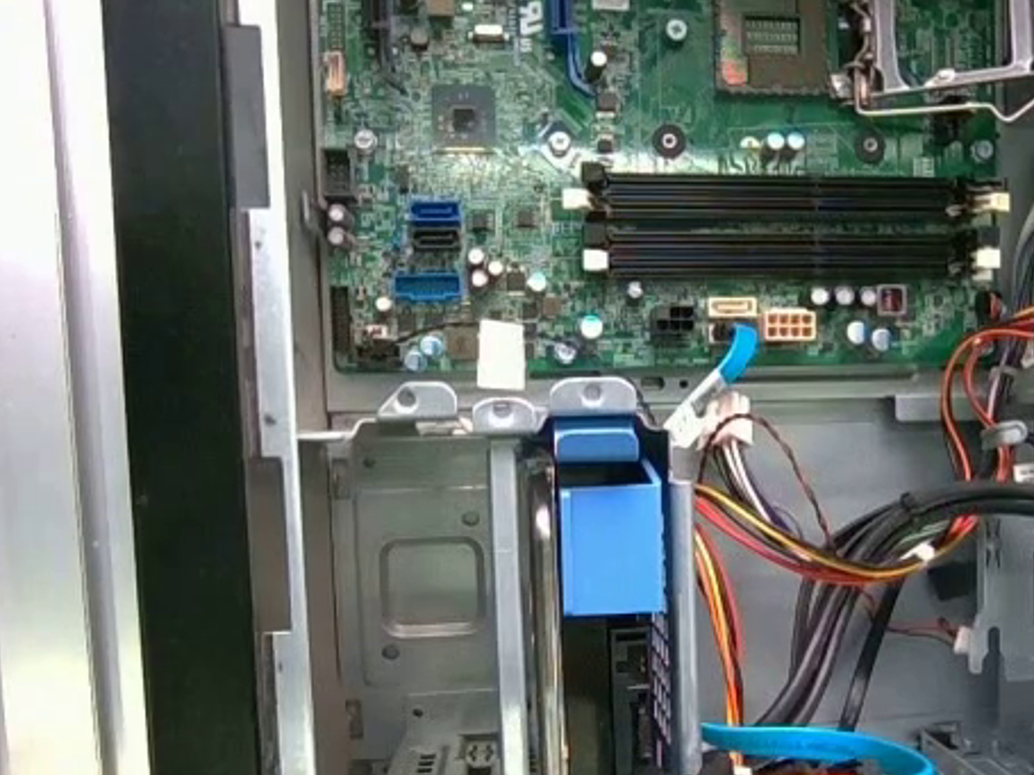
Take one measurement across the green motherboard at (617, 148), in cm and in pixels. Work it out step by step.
True span ≈ 24.8 cm
Endpoints: (321, 148), (994, 148)
Apparent span = 994 - 321 = 673 px
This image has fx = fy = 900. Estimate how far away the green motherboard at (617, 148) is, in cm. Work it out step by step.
Distance from the camera = focal length · true span / apparent span = 900 · 24.8 / 673 = 33.2 cm
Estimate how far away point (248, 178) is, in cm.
16.4
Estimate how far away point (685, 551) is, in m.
0.199
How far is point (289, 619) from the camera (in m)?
0.170
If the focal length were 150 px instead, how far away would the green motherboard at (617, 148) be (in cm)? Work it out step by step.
Distance from the camera = focal length · true span / apparent span = 150 · 24.8 / 673 = 5.5 cm
